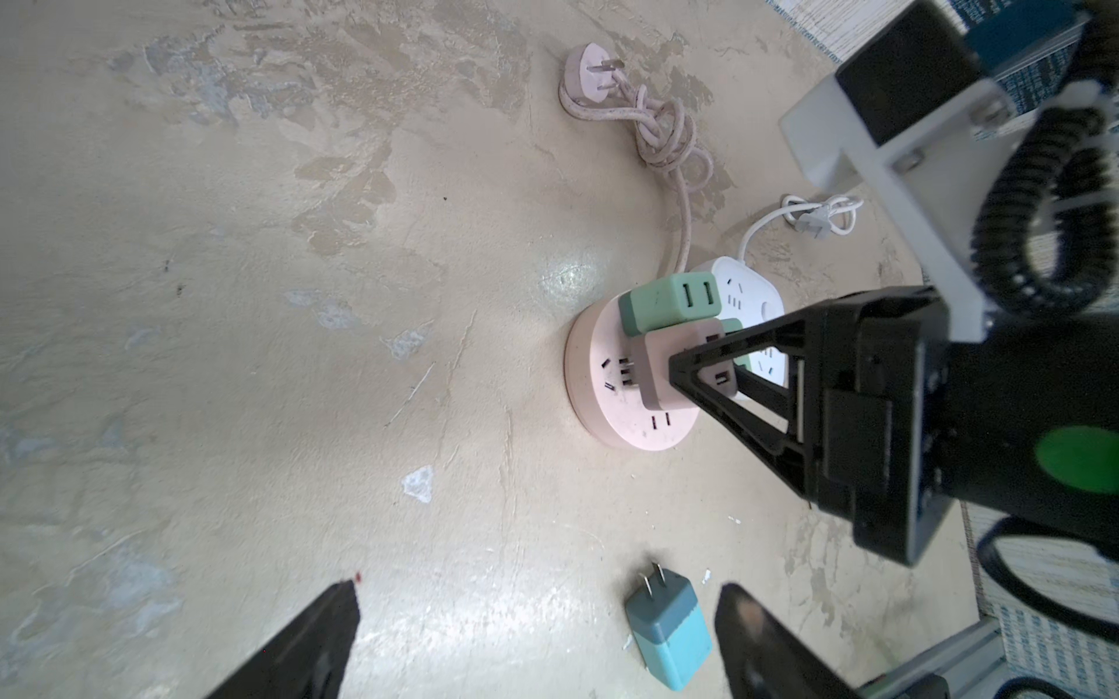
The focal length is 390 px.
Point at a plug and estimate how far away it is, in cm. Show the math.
Pixel: (674, 299)
Edges: (621, 314), (715, 289)
Size in the image = √((715 − 621)² + (314 − 289)²) = 97 px
Real size ≈ 5.6 cm
Distance from the camera = focal length × real size / size in the image = 390 × 5.6 / 97 = 22.5 cm
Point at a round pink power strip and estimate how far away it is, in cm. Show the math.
Pixel: (615, 418)
Edges: (574, 323), (664, 449)
Size in the image = √((664 − 574)² + (449 − 323)²) = 155 px
Real size ≈ 9.6 cm
Distance from the camera = focal length × real size / size in the image = 390 × 9.6 / 155 = 24.2 cm
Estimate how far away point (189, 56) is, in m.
0.189
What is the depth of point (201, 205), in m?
0.181
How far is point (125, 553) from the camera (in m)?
0.152
